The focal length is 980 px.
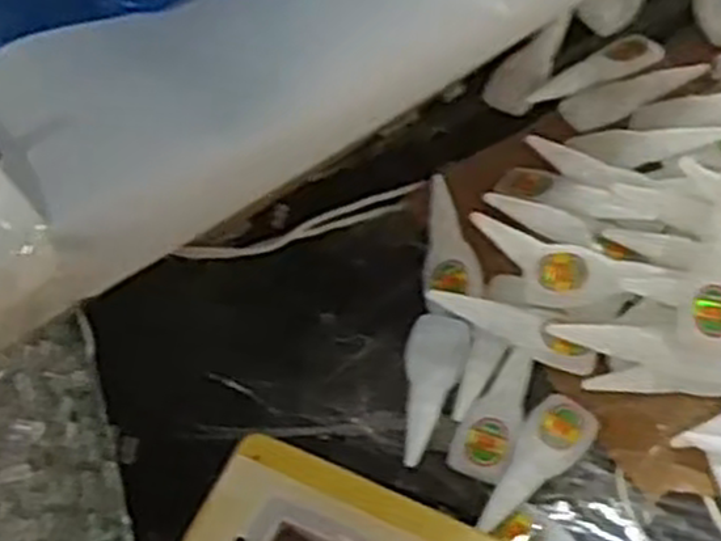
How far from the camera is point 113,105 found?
38.9 cm

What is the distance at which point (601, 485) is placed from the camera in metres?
0.467

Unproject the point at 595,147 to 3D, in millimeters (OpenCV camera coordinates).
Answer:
(126, -64, 549)

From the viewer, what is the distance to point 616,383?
47.7 centimetres

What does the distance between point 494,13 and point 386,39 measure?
1.99 inches

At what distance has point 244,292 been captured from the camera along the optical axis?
534 mm

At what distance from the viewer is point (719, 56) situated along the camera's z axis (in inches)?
23.27

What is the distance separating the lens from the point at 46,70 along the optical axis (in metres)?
0.378

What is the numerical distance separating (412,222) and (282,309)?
3.41 inches

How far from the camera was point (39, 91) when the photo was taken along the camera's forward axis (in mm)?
376

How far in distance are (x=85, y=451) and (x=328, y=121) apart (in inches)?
7.66

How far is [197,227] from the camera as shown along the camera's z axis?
0.411 metres

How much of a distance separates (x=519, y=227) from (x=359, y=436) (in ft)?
0.452

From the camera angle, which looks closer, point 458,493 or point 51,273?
point 51,273

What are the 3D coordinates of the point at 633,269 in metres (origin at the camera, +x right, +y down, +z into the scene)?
(0.133, 0.001, 0.488)

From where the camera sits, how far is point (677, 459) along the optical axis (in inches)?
18.34

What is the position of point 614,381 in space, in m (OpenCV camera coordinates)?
(0.123, 0.055, 0.477)

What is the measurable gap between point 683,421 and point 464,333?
0.114 m

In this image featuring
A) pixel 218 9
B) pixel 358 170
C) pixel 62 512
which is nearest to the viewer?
pixel 218 9

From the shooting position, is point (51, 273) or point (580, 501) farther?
point (580, 501)

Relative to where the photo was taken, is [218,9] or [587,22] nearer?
[218,9]

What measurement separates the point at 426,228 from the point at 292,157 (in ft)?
0.445

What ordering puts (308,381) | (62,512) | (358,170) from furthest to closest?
1. (358,170)
2. (308,381)
3. (62,512)
